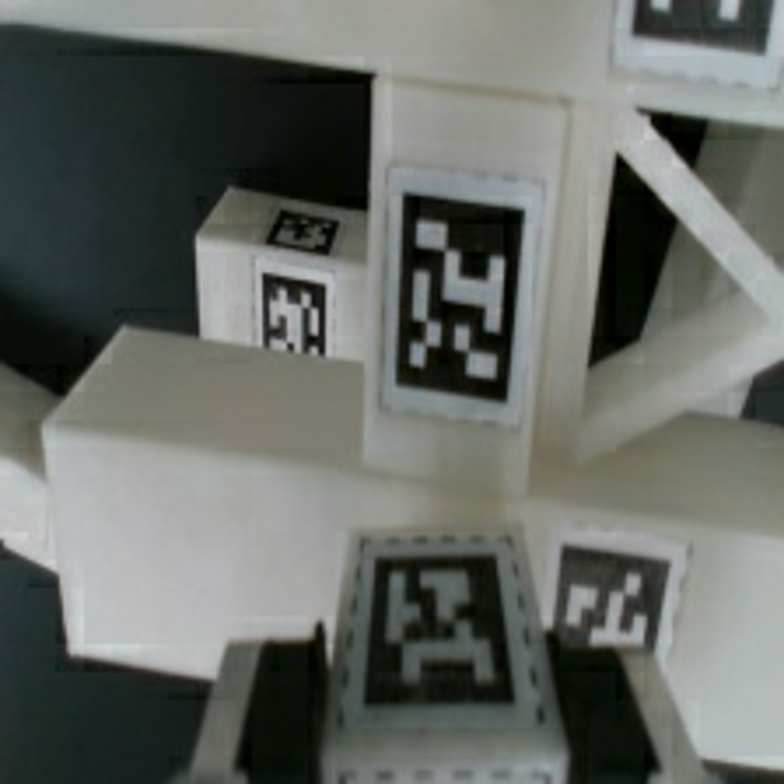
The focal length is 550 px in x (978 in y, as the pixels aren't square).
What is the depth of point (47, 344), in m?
0.215
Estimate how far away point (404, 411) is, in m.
0.095
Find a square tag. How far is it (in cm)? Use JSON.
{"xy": [460, 250], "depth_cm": 8.9}
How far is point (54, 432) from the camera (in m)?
0.098
